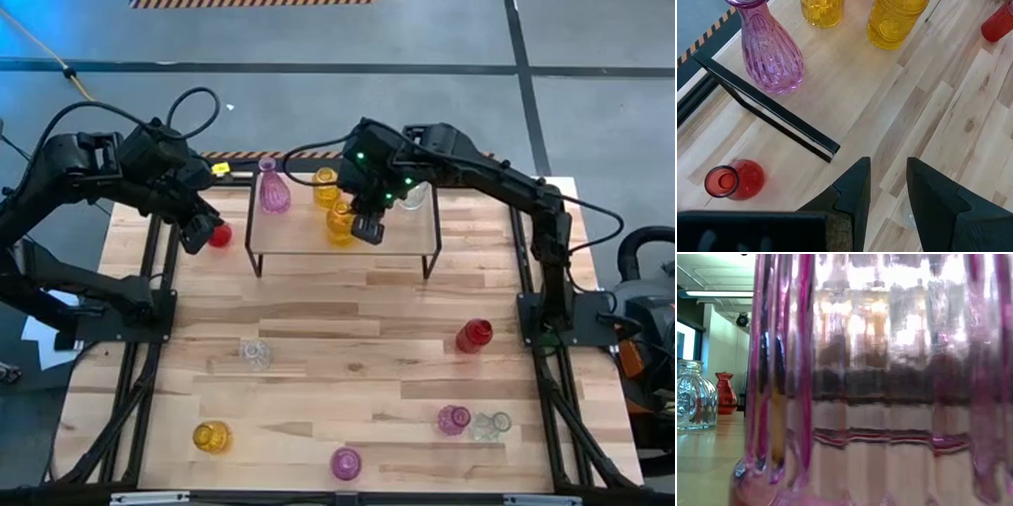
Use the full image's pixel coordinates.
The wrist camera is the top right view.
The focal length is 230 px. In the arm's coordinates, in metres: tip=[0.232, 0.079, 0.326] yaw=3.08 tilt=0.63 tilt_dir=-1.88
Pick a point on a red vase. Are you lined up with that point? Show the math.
Red vase: pixel (734, 180)
Going straight down, the gripper lands at: (846, 182)
Gap right in the image ~ -0.162 m
Gap up in the image ~ 0.000 m
Image right, in the arm's axes = (cos(yaw), sin(yaw)) = (cos(3.08), sin(3.08)) = (-0.998, 0.062)
Image up, in the arm's axes = (-sin(yaw), cos(yaw)) = (-0.062, -0.998)
Move = gap right * image right + gap up * image up = -0.162 * (-0.998, 0.062) + 0.000 * (-0.062, -0.998) = (0.162, -0.010) m
Target = tip + move = (0.232, 0.079) + (0.162, -0.010) = (0.394, 0.069) m
Length of the move = sqrt(0.162**2 + (-0.010)**2) = 0.162 m
Lined up (within 0.02 m)? 0.162 >= 0.02, so no
